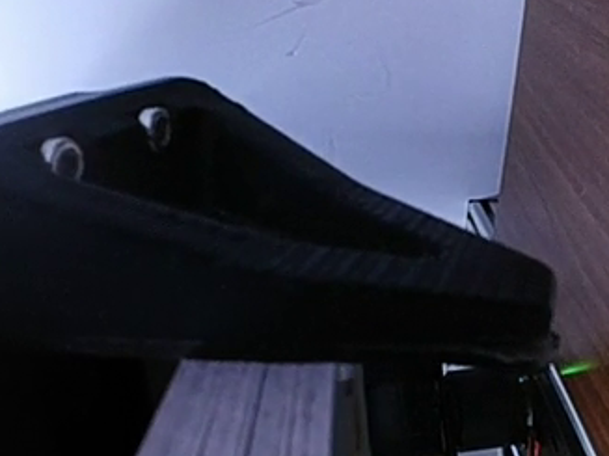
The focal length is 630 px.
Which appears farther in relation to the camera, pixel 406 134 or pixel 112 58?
pixel 406 134

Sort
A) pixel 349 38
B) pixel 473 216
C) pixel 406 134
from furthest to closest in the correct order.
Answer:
pixel 473 216, pixel 406 134, pixel 349 38

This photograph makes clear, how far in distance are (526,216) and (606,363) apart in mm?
152

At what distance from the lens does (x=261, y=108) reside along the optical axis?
1.789ft

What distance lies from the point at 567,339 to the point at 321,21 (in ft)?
1.01

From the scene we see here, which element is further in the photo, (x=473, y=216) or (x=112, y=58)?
(x=473, y=216)

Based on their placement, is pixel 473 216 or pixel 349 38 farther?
pixel 473 216

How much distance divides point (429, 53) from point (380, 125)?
0.262ft

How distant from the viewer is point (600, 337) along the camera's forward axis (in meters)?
0.34

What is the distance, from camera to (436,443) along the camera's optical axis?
400 mm

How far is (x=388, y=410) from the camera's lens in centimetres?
40.0

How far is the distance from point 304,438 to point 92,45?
0.51 m

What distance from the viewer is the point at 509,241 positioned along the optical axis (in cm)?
49.4

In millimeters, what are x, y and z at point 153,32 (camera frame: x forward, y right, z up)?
(503, -128, 162)

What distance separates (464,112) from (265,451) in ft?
1.68

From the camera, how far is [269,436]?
0.216 ft

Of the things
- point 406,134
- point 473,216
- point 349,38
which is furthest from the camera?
point 473,216

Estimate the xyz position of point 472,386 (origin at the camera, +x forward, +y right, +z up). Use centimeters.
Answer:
(41.9, 11.5, -11.0)

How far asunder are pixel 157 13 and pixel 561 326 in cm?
39.3

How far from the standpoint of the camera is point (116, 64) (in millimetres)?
519

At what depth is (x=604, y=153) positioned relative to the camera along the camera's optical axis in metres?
0.33

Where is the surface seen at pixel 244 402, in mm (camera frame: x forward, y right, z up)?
(69, -7, -19)

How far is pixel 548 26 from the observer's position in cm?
38.9
